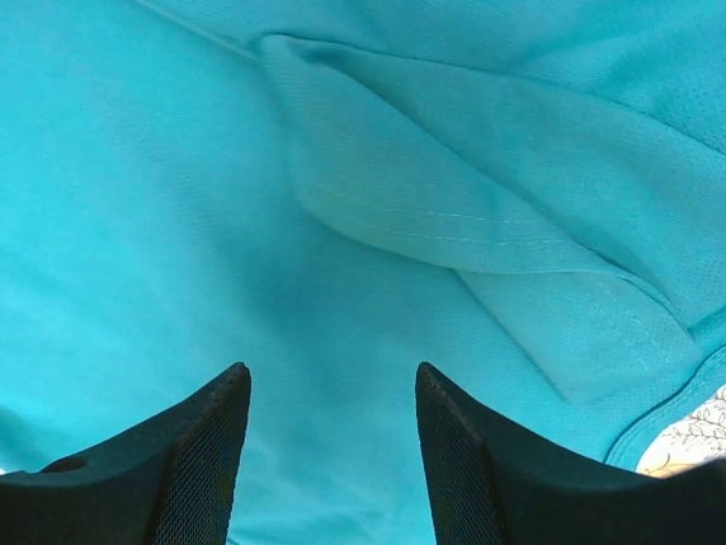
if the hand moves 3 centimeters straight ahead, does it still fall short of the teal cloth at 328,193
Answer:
yep
